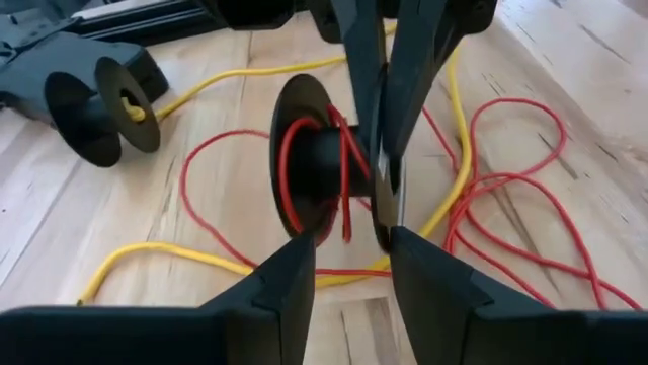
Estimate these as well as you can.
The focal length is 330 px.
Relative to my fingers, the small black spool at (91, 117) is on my left.
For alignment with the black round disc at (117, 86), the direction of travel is left.
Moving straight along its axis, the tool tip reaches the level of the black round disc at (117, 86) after 12.8 centimeters.
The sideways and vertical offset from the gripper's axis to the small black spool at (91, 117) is 16.6 centimeters to the left and 2.5 centimeters up.
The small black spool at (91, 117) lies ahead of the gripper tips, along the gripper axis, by 12.0 centimeters.
